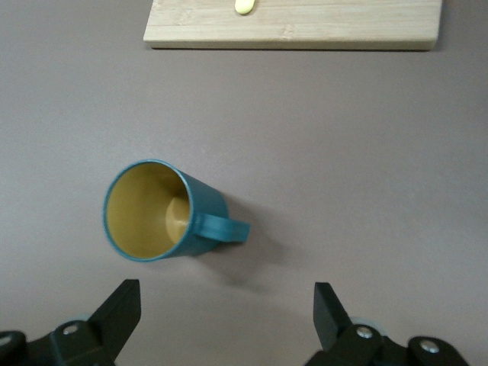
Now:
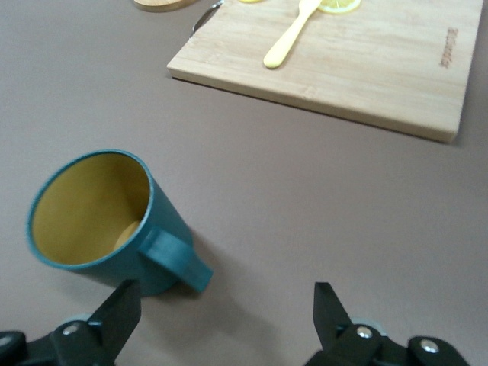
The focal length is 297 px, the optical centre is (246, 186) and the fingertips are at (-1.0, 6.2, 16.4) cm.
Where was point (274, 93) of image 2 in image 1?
[255, 42]
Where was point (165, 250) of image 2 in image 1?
[212, 228]
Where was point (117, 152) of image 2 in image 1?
[147, 161]
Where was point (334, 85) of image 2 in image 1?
[310, 16]
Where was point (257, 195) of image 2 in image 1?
[266, 148]
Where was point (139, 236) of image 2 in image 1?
[192, 225]
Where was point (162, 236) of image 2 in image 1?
[207, 218]
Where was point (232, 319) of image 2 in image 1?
[273, 252]
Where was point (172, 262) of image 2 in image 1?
[220, 235]
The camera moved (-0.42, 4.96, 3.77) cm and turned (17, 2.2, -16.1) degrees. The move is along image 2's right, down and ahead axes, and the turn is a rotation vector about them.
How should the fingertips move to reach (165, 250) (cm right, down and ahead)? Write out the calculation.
Match in image 1: (212, 228)
Lens distortion: small
Corrected for the turn = (212, 228) rotated by (-17, -2.2, 16.1) degrees = (173, 310)
Disparity in y = 310 - 250 = 60 px
Pixels from centre = 310 - 186 = 124 px
Depth = (focal length * move down - pixels from centre * move ahead) / disparity = (297 * 4.96 - 124 * 3.77) / 60 = (1473.12 - 467.48) / 60 = 1005.64 / 60 = 16.8 cm
Right of the camera = (x - centre x) * depth / focal length = (165 - 246) * 16.8 / 297 = -4.6 cm
Down from the camera = (y - centre y) * depth / focal length = (250 - 186) * 16.8 / 297 = 3.6 cm
Offset = (right, down, depth) - fingertips = (-4.6, 3.6, 16.8) - (-1.0, 6.2, 16.4) = (-3.6, -2.6, 0.4) cm
If I closed now, would that point be between the fingertips? no
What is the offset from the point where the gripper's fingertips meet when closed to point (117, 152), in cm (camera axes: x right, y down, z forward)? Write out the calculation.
Match in image 1: (147, 161)
Lens distortion: small
Corrected for the turn = (147, 161) rotated by (-17, -2.2, 16.1) degrees = (132, 220)
Disparity in y = 220 - 152 = 68 px
Pixels from centre = 220 - 186 = 34 px
Depth = (focal length * move down - pixels from centre * move ahead) / disparity = (297 * 4.96 - 34 * 3.77) / 68 = (1473.12 - 128.18) / 68 = 1344.94 / 68 = 19.8 cm
Right of the camera = (x - centre x) * depth / focal length = (117 - 246) * 19.8 / 297 = -8.6 cm
Down from the camera = (y - centre y) * depth / focal length = (152 - 186) * 19.8 / 297 = -2.3 cm
Offset = (right, down, depth) - fingertips = (-8.6, -2.3, 19.8) - (-1.0, 6.2, 16.4) = (-7.6, -8.5, 3.4) cm
If I closed now, would that point be between the fingertips? no
